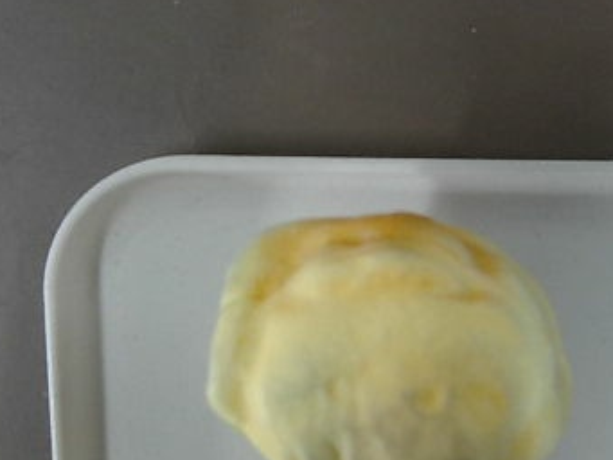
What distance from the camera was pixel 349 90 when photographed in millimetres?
203

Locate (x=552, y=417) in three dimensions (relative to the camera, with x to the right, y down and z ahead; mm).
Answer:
(40, 30, 135)

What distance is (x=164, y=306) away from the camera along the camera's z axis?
0.692 ft

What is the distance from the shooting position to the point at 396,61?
201mm

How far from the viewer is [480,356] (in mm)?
128

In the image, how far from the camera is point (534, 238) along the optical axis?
206mm

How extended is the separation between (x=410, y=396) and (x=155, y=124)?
10.8 cm

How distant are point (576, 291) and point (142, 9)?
12.7 cm

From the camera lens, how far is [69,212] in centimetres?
21.0

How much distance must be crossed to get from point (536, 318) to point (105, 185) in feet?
0.356

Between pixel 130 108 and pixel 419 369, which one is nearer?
pixel 419 369

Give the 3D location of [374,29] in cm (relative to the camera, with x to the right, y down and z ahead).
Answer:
(1.6, -4.8, 20.0)

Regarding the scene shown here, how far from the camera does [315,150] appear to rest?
20.6 cm

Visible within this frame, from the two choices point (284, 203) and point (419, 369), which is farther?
point (284, 203)

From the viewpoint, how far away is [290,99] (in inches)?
8.01

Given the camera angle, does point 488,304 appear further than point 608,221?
No

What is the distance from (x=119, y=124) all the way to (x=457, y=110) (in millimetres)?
83

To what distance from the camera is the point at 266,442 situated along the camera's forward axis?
0.133m

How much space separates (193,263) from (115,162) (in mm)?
31

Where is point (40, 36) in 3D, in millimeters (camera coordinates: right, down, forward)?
(-64, -46, 201)

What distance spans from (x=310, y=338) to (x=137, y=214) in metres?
0.088
